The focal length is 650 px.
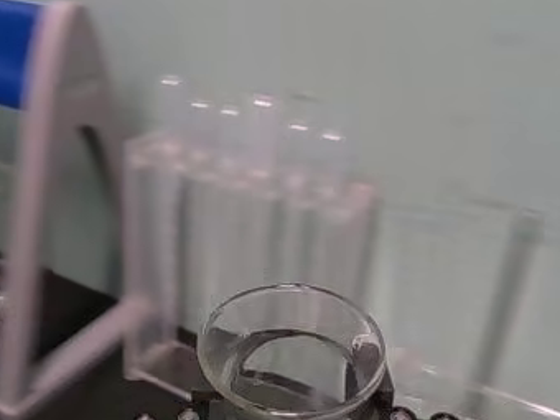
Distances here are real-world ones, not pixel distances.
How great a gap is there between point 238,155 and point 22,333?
0.605 ft

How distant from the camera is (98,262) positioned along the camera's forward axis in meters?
0.588

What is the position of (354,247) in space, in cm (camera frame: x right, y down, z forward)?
(4.5, 2.3, 40.0)

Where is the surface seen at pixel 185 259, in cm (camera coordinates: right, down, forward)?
(-7.6, 3.9, 52.1)

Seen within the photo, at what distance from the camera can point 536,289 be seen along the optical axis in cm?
39.8

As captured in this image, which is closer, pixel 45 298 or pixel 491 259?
pixel 491 259

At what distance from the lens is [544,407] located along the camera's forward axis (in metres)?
0.420

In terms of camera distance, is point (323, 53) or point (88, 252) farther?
point (88, 252)

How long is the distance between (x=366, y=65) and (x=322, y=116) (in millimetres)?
47

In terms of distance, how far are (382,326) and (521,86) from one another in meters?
0.192

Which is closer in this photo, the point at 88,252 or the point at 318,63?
the point at 318,63

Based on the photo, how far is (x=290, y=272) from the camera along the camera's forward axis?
1.557ft

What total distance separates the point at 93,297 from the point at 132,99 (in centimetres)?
19.2

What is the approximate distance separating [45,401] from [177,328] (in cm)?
11.2

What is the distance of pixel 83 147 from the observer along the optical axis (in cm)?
54.7

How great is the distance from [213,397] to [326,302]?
0.039m

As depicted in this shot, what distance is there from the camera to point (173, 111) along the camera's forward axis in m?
0.416

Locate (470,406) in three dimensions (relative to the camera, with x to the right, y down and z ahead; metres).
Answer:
(0.124, 0.127, 0.435)

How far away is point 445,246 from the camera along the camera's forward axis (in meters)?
0.417

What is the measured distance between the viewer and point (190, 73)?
0.467 m

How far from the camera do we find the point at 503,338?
420mm
